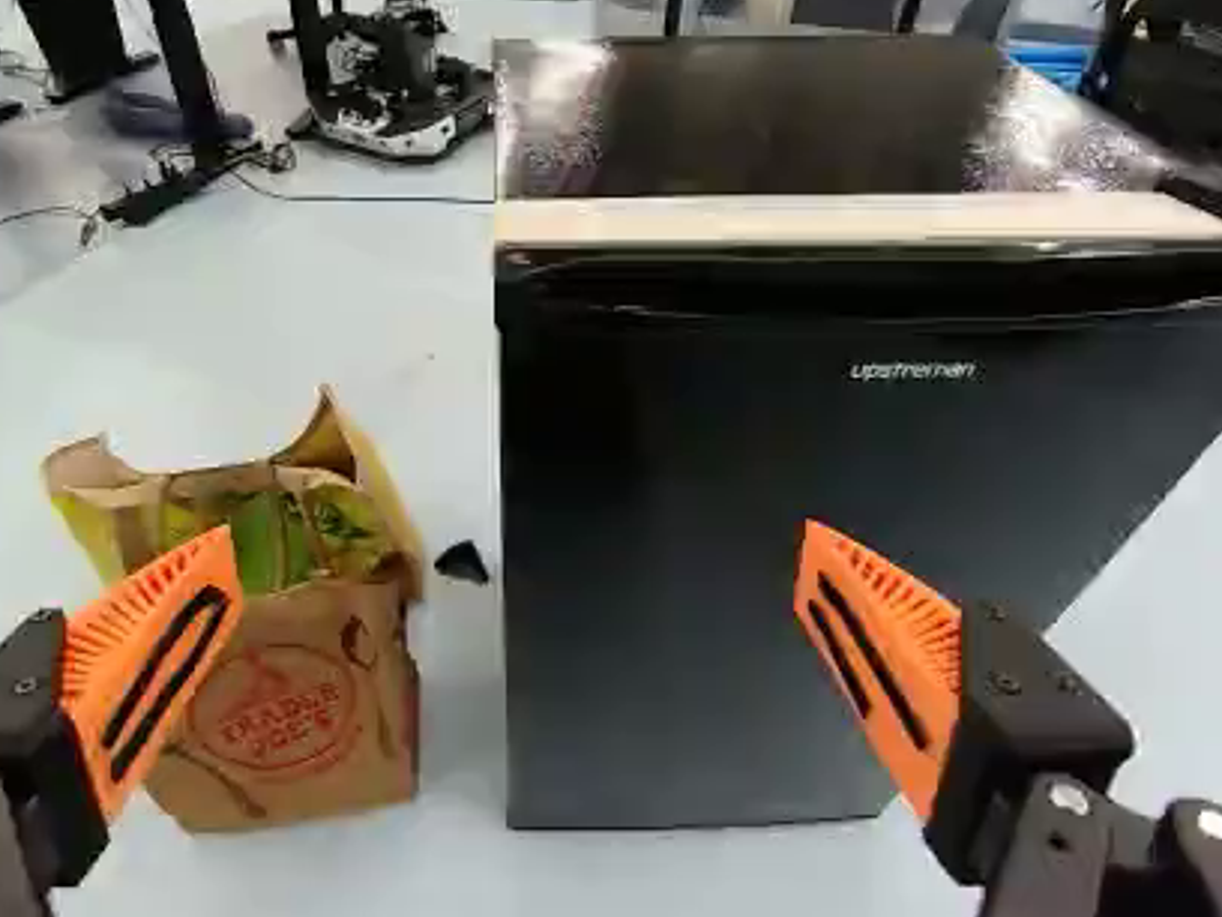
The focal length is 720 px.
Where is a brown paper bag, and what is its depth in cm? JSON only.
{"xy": [298, 726], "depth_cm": 81.0}
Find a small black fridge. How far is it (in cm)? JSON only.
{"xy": [864, 286], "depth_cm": 37.2}
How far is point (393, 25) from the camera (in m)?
2.240
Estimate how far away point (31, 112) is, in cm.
276.3
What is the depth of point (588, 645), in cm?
59.1
